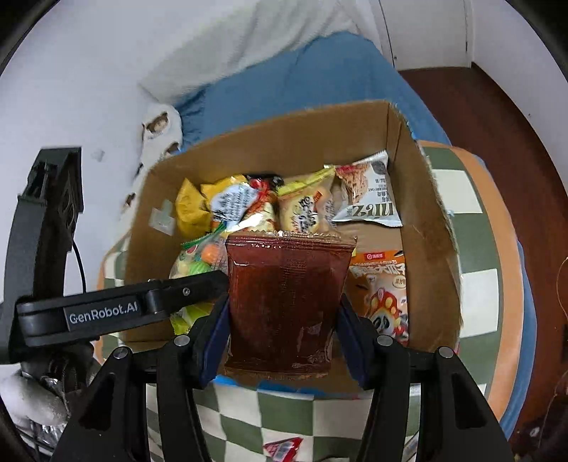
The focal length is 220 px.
Q1. I need the actual distance from the blue bed cover at (320, 78) to the spot at pixel (385, 305), not the on-screen one. A rough figure will do. Write "can't see it" for anything that's not in the picture.
A1. approximately 101 cm

Q2. Where in the image do you see a dark brown snack packet, and how far from the camera (in cm)? Write "can't see it" for anything that's not in the picture.
A2. (284, 302), 10 cm

